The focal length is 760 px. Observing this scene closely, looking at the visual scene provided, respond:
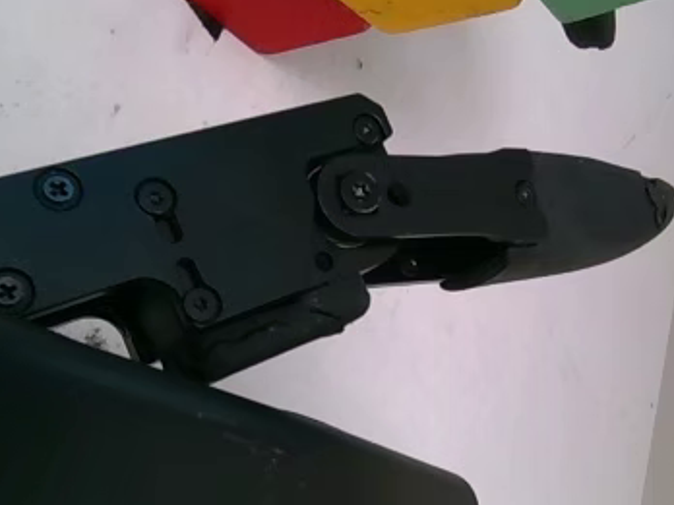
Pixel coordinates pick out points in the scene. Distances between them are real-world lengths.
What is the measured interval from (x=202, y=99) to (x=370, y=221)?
0.167m

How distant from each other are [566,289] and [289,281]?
45.4 cm

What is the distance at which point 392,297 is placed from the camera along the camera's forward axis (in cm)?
33.4

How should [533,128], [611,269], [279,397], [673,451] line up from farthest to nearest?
[673,451] → [611,269] → [533,128] → [279,397]

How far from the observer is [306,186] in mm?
94

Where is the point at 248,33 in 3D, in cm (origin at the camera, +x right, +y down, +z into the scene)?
(-2.8, -7.1, 25.7)

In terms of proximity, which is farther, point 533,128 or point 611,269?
point 611,269

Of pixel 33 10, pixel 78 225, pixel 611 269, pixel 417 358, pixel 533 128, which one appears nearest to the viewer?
pixel 78 225

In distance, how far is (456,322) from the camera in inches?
15.04

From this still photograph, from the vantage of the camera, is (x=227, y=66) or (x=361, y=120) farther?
(x=227, y=66)

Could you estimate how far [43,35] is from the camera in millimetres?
205

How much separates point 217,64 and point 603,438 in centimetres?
45.7

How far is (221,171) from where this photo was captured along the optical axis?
0.292ft

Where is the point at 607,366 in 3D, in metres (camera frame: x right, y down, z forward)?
(0.216, 0.091, 0.587)

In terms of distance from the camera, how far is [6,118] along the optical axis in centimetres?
19.7

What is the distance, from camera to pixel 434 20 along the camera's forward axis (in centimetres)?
22.8

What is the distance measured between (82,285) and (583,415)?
0.517 metres

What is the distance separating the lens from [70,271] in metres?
0.078

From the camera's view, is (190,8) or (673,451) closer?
(190,8)

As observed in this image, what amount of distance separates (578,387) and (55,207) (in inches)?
19.84

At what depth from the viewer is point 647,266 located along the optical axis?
2.248 ft

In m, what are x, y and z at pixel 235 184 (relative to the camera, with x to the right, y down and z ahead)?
(-0.011, -0.008, 0.089)
